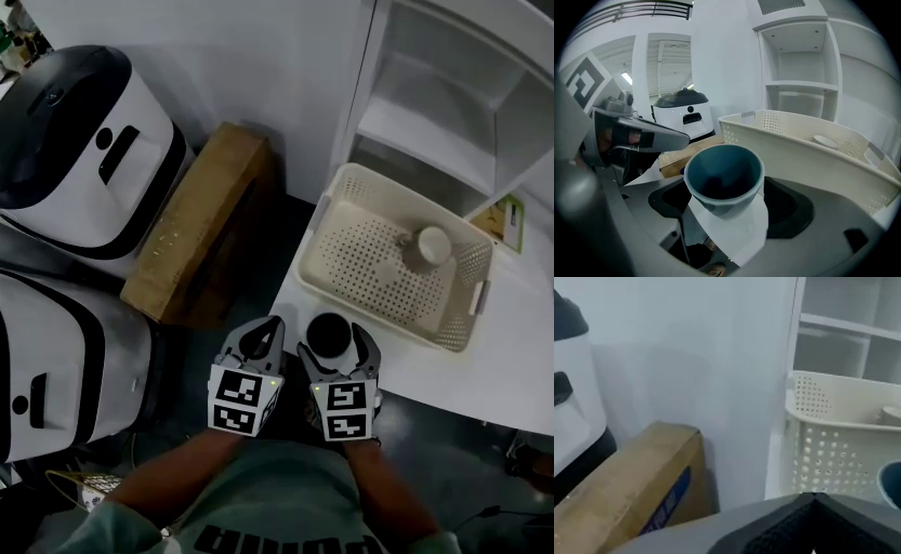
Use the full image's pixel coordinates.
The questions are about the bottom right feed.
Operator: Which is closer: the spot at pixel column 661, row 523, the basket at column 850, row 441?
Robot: The basket at column 850, row 441
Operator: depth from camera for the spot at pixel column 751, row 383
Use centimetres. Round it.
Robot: 65 cm
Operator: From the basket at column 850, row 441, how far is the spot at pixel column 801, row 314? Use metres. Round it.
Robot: 0.27 m
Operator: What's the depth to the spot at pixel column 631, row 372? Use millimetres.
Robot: 759 mm
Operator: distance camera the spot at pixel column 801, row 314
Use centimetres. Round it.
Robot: 31 cm
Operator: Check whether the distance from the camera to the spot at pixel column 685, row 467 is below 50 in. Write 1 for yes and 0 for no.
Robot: 1
